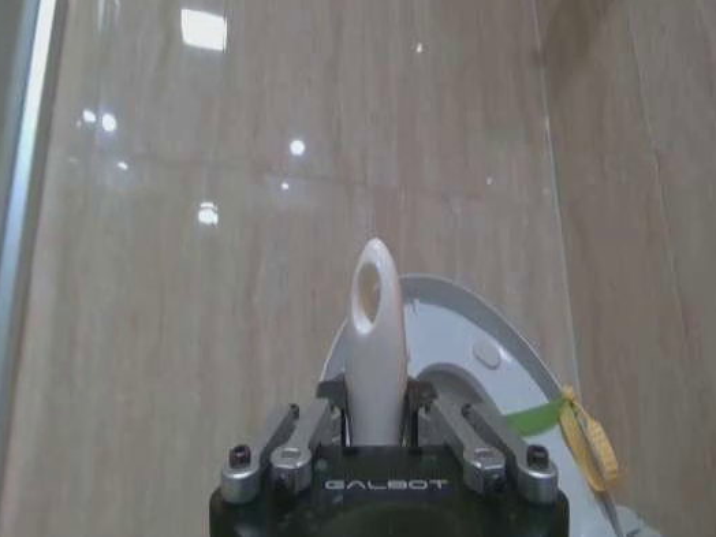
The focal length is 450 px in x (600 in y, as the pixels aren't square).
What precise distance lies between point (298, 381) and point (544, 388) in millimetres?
415

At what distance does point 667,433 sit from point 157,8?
115.4 centimetres

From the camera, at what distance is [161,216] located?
80.4cm

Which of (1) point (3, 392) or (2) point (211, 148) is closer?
(1) point (3, 392)

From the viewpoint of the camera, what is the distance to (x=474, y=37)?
3.682 feet

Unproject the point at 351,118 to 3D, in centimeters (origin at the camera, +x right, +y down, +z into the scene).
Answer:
(-1.6, -24.7, 96.9)

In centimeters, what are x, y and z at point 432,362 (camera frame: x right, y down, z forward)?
(9.6, 9.3, 58.4)

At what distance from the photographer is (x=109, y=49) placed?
2.776ft

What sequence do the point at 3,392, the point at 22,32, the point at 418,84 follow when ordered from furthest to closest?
1. the point at 418,84
2. the point at 22,32
3. the point at 3,392

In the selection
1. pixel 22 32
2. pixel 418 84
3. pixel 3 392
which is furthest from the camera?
pixel 418 84

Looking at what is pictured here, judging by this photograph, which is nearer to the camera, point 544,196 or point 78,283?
point 78,283

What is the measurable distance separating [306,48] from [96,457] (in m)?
0.713

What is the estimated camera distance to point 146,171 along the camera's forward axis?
81.4 cm

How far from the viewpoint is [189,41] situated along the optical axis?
2.947ft

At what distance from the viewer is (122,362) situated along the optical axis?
0.732 m

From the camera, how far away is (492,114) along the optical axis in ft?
3.566

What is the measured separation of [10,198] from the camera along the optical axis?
2.311ft

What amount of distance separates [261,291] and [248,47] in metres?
0.403

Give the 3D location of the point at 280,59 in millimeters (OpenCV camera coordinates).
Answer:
(-168, -338, 948)

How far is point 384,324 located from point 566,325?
0.954 metres

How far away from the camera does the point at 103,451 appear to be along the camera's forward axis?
697 millimetres

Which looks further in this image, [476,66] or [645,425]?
[476,66]

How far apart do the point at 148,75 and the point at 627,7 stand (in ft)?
3.230
